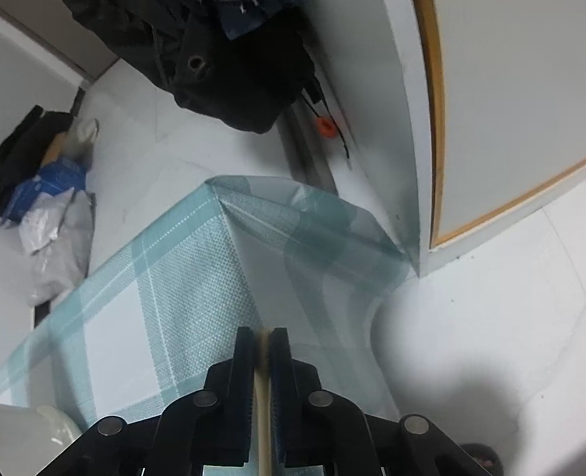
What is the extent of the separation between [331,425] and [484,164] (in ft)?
0.865

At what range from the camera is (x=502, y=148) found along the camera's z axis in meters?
0.221

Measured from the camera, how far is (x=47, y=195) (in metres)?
0.950

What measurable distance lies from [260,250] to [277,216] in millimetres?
43

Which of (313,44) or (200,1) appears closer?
(200,1)

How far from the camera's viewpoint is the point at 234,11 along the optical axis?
6.59 inches

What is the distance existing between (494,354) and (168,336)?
514 millimetres

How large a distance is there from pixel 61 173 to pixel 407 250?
4.244ft

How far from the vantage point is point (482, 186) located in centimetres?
27.9

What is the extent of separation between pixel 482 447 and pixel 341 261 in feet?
1.436

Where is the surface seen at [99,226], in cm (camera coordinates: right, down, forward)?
(-70.1, -5.1, 97.0)

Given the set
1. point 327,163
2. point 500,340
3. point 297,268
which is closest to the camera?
point 297,268

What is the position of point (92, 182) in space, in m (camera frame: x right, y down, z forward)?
(-0.863, -0.255, 1.127)

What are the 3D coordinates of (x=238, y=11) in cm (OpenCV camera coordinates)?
(-3.3, -15.6, 16.8)

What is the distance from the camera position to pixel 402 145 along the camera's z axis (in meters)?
0.219

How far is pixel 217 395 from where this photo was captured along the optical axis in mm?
75

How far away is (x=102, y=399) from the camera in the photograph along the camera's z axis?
0.155 meters

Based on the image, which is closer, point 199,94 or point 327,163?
point 199,94

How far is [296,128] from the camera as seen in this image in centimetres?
74.0

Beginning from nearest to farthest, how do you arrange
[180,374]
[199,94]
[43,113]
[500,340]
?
[180,374] < [199,94] < [500,340] < [43,113]

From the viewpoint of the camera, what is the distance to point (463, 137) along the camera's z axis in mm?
193

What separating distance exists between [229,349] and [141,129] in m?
1.231

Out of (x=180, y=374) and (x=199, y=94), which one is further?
(x=199, y=94)
